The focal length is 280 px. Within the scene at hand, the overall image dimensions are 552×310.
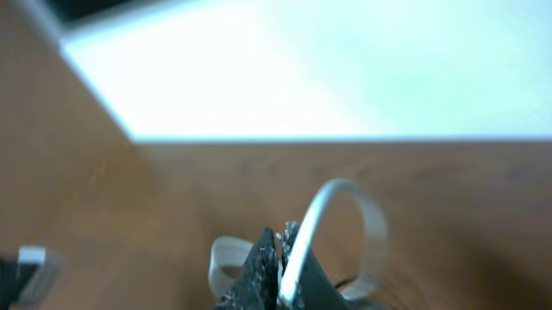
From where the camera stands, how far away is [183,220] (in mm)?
624

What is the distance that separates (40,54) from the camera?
29.37 inches

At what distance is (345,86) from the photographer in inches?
21.76

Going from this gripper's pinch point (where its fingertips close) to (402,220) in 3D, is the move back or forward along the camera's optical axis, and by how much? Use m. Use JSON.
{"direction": "forward", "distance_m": 0.369}

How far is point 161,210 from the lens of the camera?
67.3 centimetres

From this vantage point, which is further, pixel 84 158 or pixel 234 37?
pixel 84 158

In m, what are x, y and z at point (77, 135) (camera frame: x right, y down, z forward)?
(-0.587, -0.055, 0.830)

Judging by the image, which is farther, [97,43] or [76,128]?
[76,128]

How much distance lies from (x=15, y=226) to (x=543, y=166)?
3.770ft

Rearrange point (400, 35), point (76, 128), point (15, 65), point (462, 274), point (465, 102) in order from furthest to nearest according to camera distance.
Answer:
point (76, 128) > point (15, 65) > point (465, 102) > point (400, 35) > point (462, 274)

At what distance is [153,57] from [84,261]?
0.503 m

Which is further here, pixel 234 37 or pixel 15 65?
pixel 15 65

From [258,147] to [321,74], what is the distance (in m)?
0.267

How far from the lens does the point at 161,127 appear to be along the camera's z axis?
0.879 meters

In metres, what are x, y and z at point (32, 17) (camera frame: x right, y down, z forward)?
(-0.633, -0.358, 0.729)

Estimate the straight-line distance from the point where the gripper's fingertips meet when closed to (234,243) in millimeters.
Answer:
461

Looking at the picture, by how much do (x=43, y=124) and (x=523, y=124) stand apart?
3.595ft

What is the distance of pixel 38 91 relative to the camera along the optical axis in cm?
74.4

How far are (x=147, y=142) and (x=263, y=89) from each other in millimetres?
526

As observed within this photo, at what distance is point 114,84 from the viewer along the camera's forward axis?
81.6 centimetres

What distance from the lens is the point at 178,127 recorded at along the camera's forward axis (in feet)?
2.777

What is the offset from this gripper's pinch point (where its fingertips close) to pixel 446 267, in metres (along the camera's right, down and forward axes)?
(0.245, 0.126, 0.298)

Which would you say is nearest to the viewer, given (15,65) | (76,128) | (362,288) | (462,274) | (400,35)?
(362,288)

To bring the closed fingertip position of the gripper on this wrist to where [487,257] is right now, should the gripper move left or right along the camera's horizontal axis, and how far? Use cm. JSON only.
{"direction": "right", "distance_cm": 29.9}

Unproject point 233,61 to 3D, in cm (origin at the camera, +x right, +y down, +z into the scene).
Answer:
(-8.7, -20.1, 60.8)

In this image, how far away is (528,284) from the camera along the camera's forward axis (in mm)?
351

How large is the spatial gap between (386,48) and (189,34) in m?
0.403
